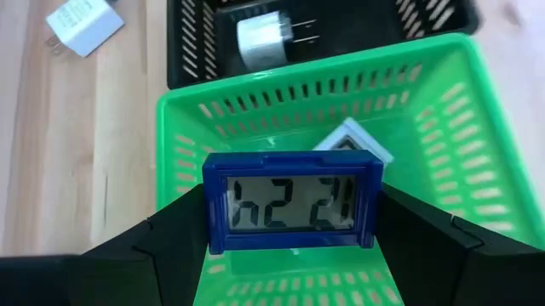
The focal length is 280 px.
### how wide would u say the blue digital clock is
[m] Round it.
0.03 m

### How long is the blue digital clock physically in m? Round it.
0.06 m

### Give the depth of the green basket relative to the camera. [m] Round it.
0.15 m

